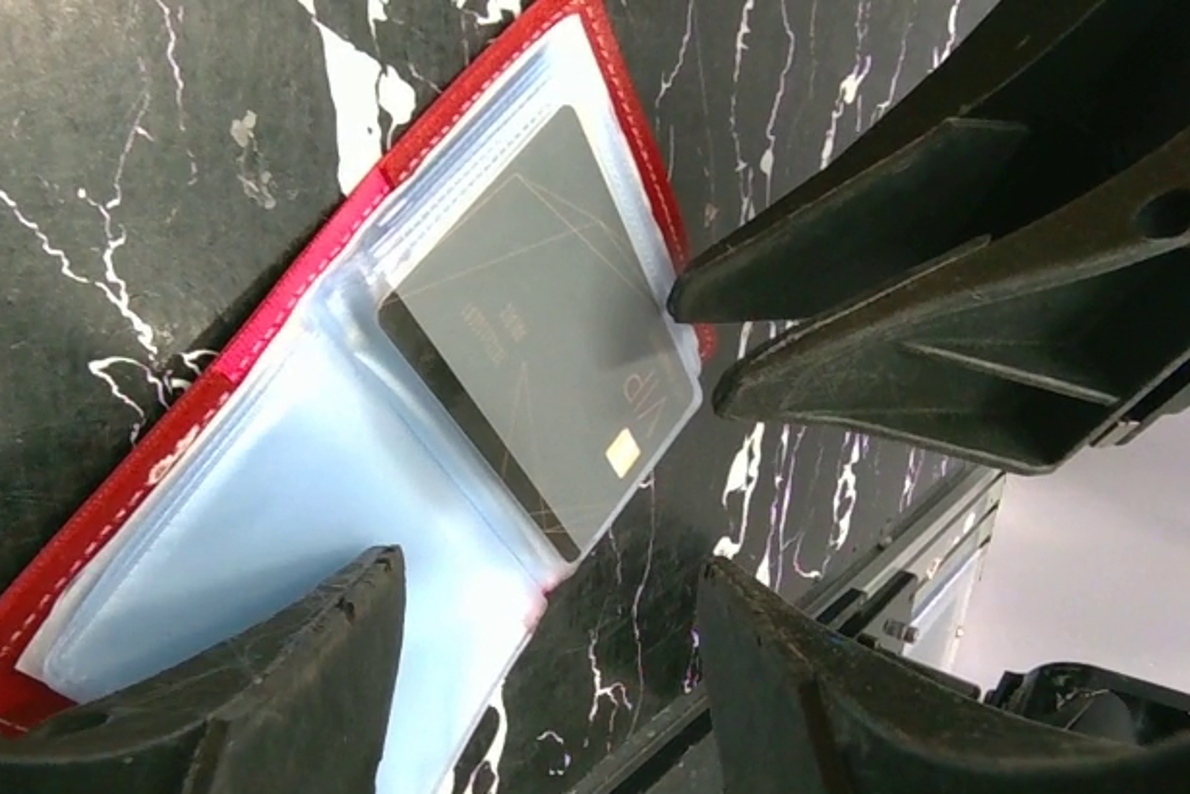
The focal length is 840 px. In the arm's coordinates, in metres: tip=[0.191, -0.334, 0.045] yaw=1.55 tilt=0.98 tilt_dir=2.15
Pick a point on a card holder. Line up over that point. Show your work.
Card holder: pixel (440, 405)
Going straight down, the gripper lands at: (451, 533)
Error right in the picture ≈ -0.003 m
Error up in the picture ≈ 0.028 m
Picture right, in the arm's axes = (cos(yaw), sin(yaw)) = (cos(1.55), sin(1.55)) = (0.021, 1.000)
Picture up, in the arm's axes = (-sin(yaw), cos(yaw)) = (-1.000, 0.021)
Move = error right × picture right + error up × picture up = -0.003 × (0.021, 1.000) + 0.028 × (-1.000, 0.021) = (-0.028, -0.002) m
Target = tip + move = (0.191, -0.334) + (-0.028, -0.002) = (0.163, -0.336) m
Length of the move = √((-0.028)² + (-0.002)²) = 0.028 m
Lined up to begin with (within 0.02 m)? 0.028 ≥ 0.02, so no
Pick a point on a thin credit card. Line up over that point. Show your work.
Thin credit card: pixel (525, 324)
Going straight down, the gripper lands at: (451, 533)
Error right in the picture ≈ 0.016 m
Error up in the picture ≈ 0.039 m
Picture right, in the arm's axes = (cos(yaw), sin(yaw)) = (cos(1.55), sin(1.55)) = (0.021, 1.000)
Picture up, in the arm's axes = (-sin(yaw), cos(yaw)) = (-1.000, 0.021)
Move = error right × picture right + error up × picture up = 0.016 × (0.021, 1.000) + 0.039 × (-1.000, 0.021) = (-0.039, 0.017) m
Target = tip + move = (0.191, -0.334) + (-0.039, 0.017) = (0.152, -0.317) m
Length of the move = √((-0.039)² + 0.017²) = 0.043 m
Lined up to begin with (within 0.02 m)? 0.043 ≥ 0.02, so no
